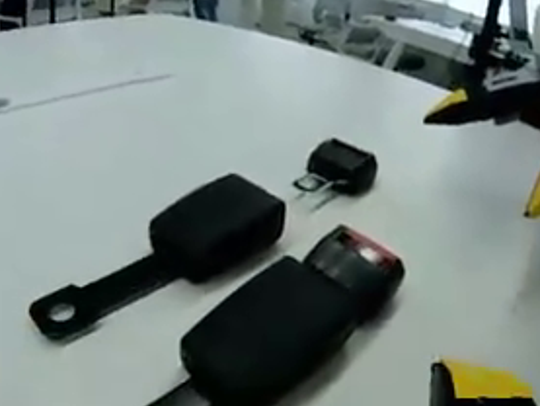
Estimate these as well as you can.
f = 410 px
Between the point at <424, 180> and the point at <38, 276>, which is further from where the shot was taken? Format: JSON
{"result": "point at <424, 180>"}
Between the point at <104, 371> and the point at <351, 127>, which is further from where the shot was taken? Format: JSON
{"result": "point at <351, 127>"}
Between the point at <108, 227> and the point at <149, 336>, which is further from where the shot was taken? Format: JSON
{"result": "point at <108, 227>"}
